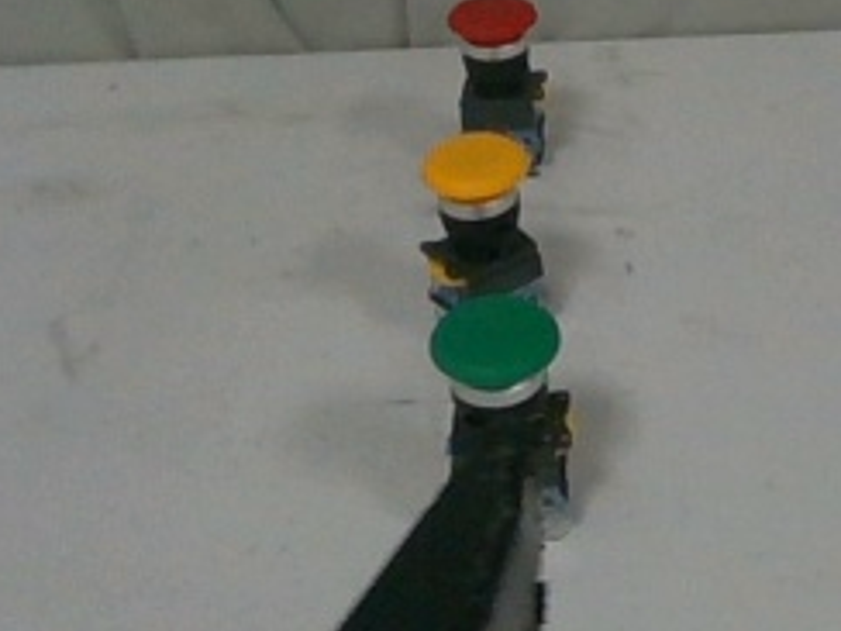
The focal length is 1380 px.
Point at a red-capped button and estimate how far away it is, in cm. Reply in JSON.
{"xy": [491, 22], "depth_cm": 58.3}
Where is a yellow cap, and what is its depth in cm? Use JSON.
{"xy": [473, 170], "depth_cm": 48.3}
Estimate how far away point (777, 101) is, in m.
0.666
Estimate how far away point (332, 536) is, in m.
0.441
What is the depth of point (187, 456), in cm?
47.5
